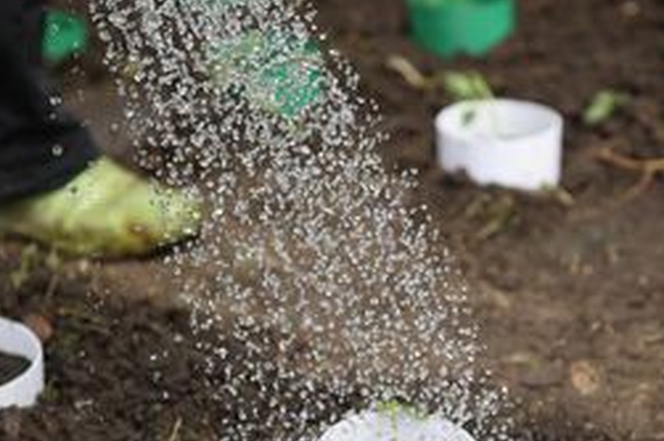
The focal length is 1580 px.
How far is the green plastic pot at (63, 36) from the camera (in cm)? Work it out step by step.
Opposite edges: (59, 8), (59, 64)
Physical size ~ 13.0 cm
Size in the image = 64 - 8 = 56 px
Distance = focal length * physical size / size in the image = 1580 * 13.0 / 56 = 366.8 cm
